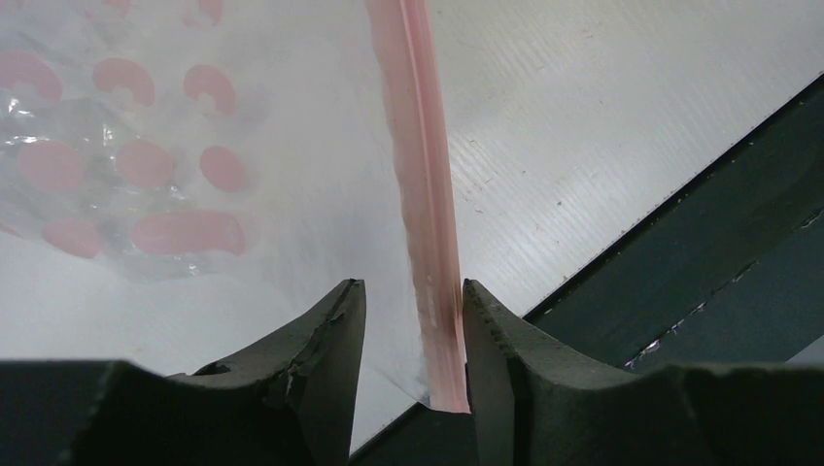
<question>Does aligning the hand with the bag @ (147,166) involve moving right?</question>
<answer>No</answer>
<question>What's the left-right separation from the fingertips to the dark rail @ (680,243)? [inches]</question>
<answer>Roughly 6.4 in to the right.</answer>
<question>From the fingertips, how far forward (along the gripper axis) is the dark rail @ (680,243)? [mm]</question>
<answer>Around 81 mm to go.</answer>
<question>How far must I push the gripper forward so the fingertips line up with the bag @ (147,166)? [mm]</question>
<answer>Looks like 107 mm.</answer>
